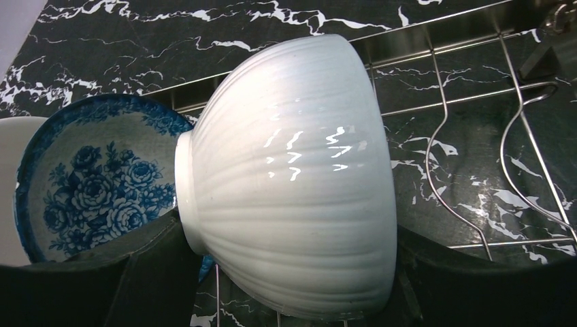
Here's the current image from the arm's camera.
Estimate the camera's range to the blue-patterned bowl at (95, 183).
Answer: The distance from the camera to the blue-patterned bowl at (95, 183) is 18.2 cm.
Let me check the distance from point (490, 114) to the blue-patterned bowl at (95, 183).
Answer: The segment joining point (490, 114) and the blue-patterned bowl at (95, 183) has a length of 27.3 cm.
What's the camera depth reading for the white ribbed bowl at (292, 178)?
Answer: The depth of the white ribbed bowl at (292, 178) is 7.5 cm.
